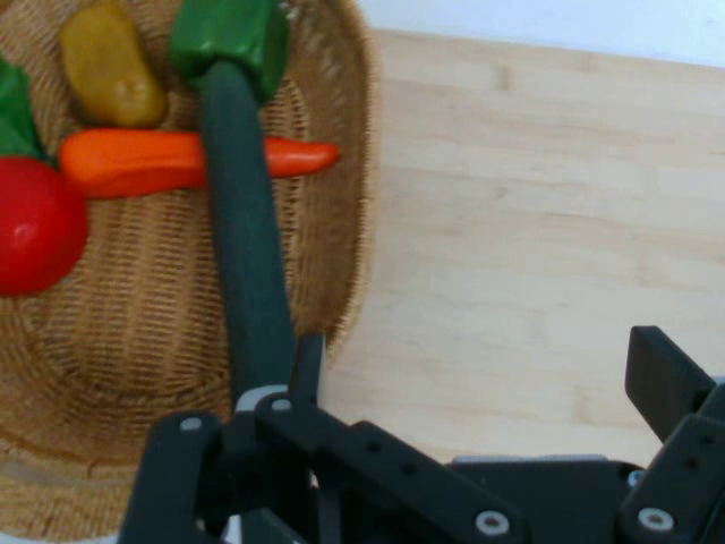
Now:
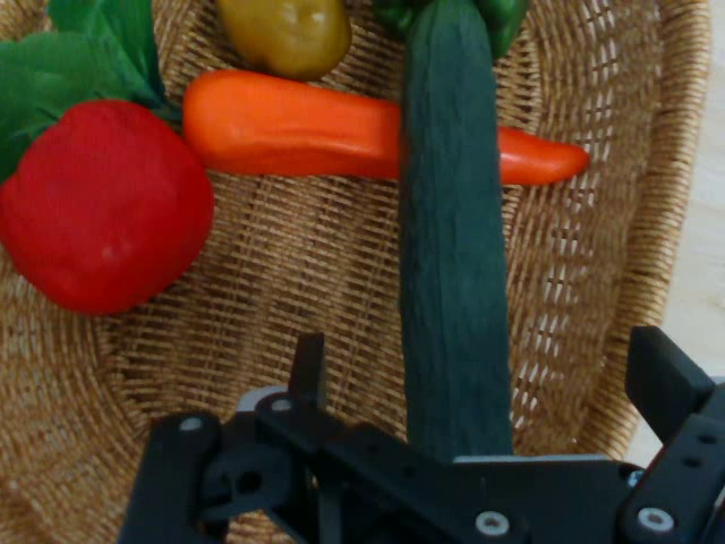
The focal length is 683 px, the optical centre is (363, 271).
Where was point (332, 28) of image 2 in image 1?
[151, 92]
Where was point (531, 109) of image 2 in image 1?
[303, 128]
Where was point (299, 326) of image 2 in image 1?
[166, 290]
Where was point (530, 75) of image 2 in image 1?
[299, 108]
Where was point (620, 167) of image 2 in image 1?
[351, 147]
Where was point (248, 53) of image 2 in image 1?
[100, 118]
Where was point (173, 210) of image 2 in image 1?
[60, 212]
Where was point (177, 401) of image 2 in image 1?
[85, 354]
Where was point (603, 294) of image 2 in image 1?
[348, 221]
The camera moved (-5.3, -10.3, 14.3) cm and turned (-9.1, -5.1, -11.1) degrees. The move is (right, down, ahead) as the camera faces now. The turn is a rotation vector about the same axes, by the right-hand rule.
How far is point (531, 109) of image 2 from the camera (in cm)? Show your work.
Match in image 1: (303, 128)
Lens distortion: small
Corrected for the turn = (303, 128) rotated by (9.1, 5.1, 11.1) degrees = (403, 7)
Shift in x = 403 - 531 = -128 px
Pixels from centre = 403 - 363 = 40 px
Depth = (focal length · move right - pixels from centre · move ahead) / shift = (683 · (-5.3) - 40 · 14.3) / (-128) = (-3619.9 - 572) / (-128) = -4191.9 / (-128) = 32.7 cm
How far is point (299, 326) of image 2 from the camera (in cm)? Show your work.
Match in image 1: (166, 290)
Lens distortion: small
Corrected for the turn = (166, 290) rotated by (9.1, 5.1, 11.1) degrees = (239, 150)
Shift in y = 150 - 326 = -176 px
Pixels from centre = 150 - 271 = -121 px
Depth = (focal length · move down - pixels from centre · move ahead) / shift = (683 · (-10.3) - (-121) · 14.3) / (-176) = (-7034.9 - (-1730.3)) / (-176) = -5304.6 / (-176) = 30.1 cm
